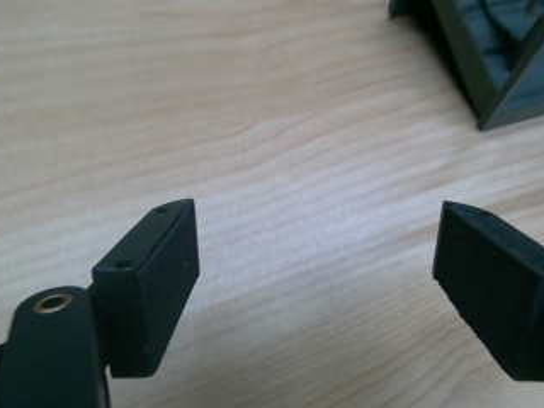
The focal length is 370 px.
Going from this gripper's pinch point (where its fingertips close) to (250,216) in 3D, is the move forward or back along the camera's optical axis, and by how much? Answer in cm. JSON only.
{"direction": "forward", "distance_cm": 3.7}

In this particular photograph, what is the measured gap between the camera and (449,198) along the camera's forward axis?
0.157m

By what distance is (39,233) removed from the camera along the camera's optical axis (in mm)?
143

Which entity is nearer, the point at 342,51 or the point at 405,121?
the point at 405,121

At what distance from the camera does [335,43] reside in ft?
0.670

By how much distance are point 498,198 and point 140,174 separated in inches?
6.12

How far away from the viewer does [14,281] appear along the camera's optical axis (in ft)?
0.437

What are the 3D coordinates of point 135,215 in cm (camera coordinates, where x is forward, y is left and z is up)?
(14.8, 5.4, -0.4)

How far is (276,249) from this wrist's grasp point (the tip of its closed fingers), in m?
0.034

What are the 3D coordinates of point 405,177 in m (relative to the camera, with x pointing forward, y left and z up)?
(0.162, -0.059, 0.012)

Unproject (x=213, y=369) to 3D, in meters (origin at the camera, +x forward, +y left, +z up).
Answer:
(0.122, 0.019, -0.055)

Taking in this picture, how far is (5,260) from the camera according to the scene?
0.137m

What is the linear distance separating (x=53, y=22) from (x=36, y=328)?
0.200 m

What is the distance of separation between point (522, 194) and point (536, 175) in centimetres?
1.4

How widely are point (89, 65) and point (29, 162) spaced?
0.061 metres

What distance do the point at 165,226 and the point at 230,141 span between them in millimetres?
86

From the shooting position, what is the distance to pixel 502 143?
17.4 centimetres

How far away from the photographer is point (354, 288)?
5.40 inches

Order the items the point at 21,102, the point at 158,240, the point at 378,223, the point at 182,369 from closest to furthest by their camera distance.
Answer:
1. the point at 158,240
2. the point at 182,369
3. the point at 378,223
4. the point at 21,102

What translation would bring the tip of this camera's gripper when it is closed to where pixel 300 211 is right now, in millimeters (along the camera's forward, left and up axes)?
(39, 1, 4)

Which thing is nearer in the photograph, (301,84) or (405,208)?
(405,208)

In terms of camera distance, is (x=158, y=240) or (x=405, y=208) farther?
(x=405, y=208)

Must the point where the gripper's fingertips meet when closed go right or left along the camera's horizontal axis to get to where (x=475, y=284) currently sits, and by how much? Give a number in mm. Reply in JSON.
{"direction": "right", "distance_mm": 29}

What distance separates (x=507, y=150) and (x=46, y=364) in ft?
0.632

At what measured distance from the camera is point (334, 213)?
15.2 centimetres

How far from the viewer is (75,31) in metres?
0.199

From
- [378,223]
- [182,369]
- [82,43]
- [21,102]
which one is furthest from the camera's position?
[82,43]
